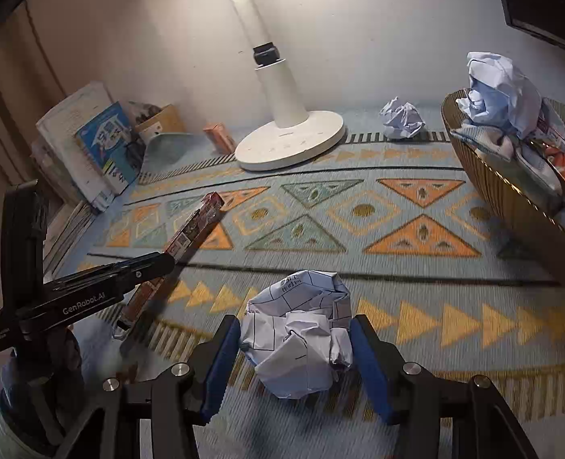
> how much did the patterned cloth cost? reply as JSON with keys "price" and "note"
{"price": null, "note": "can't tell the price from a photo"}
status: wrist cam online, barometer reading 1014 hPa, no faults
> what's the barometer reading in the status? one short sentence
The barometer reads 1014 hPa.
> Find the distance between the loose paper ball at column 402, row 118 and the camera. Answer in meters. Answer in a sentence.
That's 0.236 m.
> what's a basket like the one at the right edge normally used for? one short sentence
It's normally used for holding or storing loose items.
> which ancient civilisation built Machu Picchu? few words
The Inca
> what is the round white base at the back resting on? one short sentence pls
The round white base is resting on the patterned cloth.
